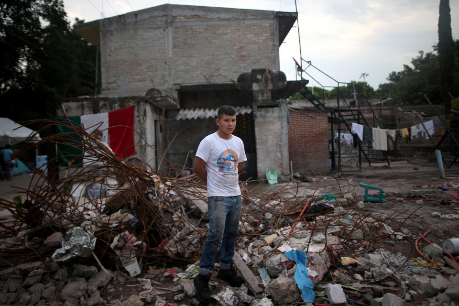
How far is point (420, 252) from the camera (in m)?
2.688
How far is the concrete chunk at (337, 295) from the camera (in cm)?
207.2
